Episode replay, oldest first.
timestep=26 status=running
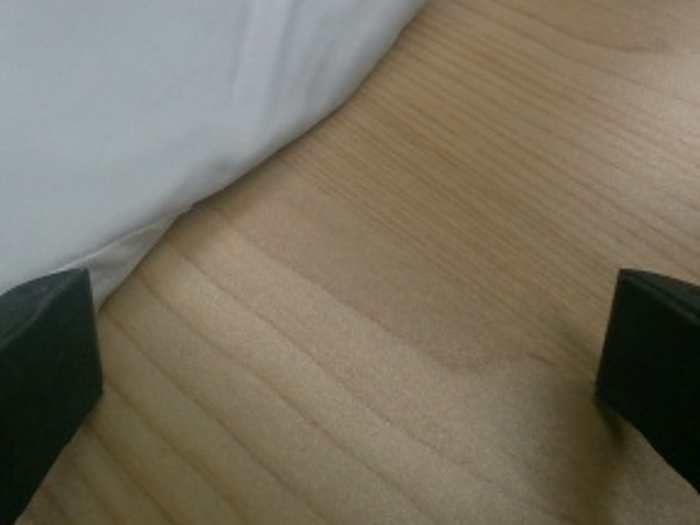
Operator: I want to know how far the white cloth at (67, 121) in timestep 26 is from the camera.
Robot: The white cloth at (67, 121) in timestep 26 appears at a camera distance of 0.107 m.
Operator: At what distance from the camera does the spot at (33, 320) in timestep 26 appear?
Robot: The distance from the camera to the spot at (33, 320) in timestep 26 is 0.062 m.
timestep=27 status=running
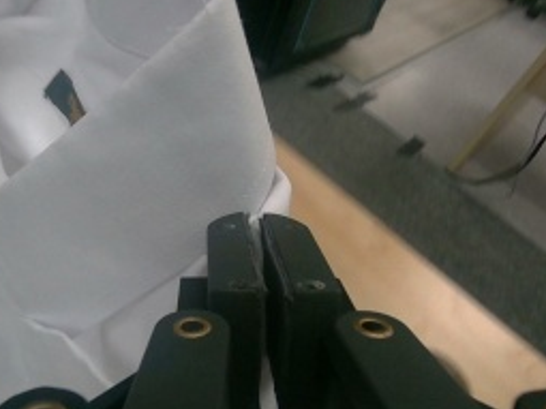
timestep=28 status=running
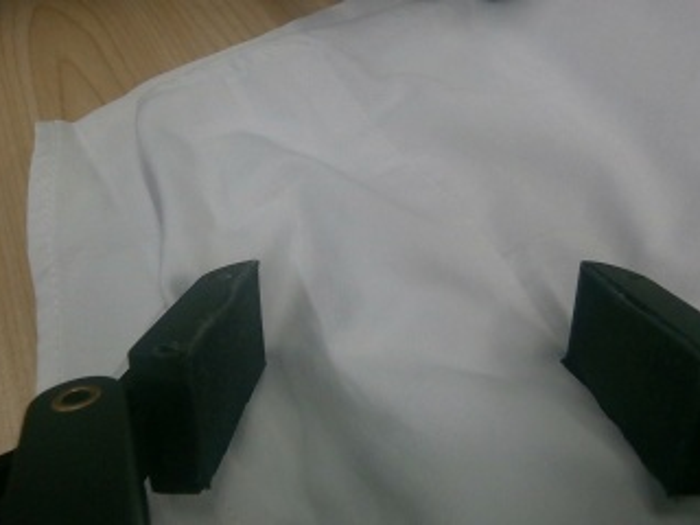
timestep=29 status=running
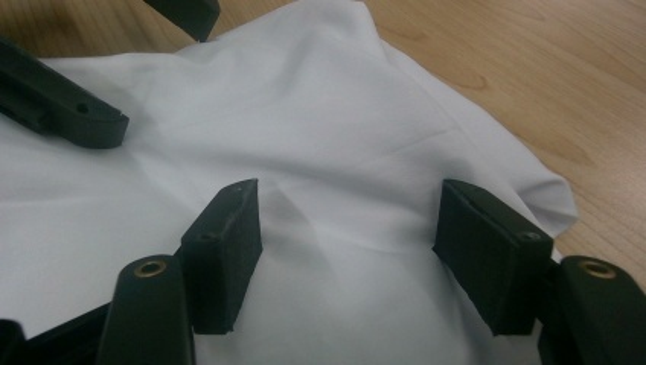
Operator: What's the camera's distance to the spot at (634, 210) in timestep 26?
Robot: Measured from the camera, the spot at (634, 210) in timestep 26 is 0.118 m away.
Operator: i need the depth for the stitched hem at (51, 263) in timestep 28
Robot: The camera depth at the stitched hem at (51, 263) in timestep 28 is 0.125 m.
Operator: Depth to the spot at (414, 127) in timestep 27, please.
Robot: The range from the camera to the spot at (414, 127) in timestep 27 is 1.696 m.
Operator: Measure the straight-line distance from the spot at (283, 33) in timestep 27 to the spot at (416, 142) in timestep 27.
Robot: From the spot at (283, 33) in timestep 27 to the spot at (416, 142) in timestep 27 it is 0.571 m.
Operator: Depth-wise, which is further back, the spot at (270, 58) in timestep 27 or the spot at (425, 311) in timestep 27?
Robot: Depth comparison of the spot at (270, 58) in timestep 27 and the spot at (425, 311) in timestep 27: the farther is the spot at (270, 58) in timestep 27.
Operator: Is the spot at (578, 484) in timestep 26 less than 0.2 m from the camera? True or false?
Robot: True
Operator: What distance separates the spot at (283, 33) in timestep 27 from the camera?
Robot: From the look of it, the spot at (283, 33) in timestep 27 is 1.495 m from the camera.
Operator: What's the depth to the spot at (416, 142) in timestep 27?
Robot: The image puts the spot at (416, 142) in timestep 27 at a depth of 1.637 m.
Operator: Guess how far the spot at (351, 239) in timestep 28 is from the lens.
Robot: The depth of the spot at (351, 239) in timestep 28 is 0.105 m.
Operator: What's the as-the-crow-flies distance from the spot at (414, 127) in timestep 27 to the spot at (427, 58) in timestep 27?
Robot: Taking depth into account, the spot at (414, 127) in timestep 27 and the spot at (427, 58) in timestep 27 are 0.533 m apart.
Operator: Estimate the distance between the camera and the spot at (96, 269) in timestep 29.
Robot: The range from the camera to the spot at (96, 269) in timestep 29 is 0.088 m.
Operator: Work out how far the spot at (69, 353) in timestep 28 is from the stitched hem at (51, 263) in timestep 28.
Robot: The Euclidean distance from the spot at (69, 353) in timestep 28 to the stitched hem at (51, 263) in timestep 28 measures 0.027 m.
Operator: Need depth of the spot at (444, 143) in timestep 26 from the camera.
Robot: The spot at (444, 143) in timestep 26 appears at a camera distance of 0.123 m.
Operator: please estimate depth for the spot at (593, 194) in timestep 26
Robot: The camera is separated from the spot at (593, 194) in timestep 26 by 0.120 m.
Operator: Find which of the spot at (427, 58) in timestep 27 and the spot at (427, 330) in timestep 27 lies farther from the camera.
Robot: Between the spot at (427, 58) in timestep 27 and the spot at (427, 330) in timestep 27, the one lying at greater depth is the spot at (427, 58) in timestep 27.
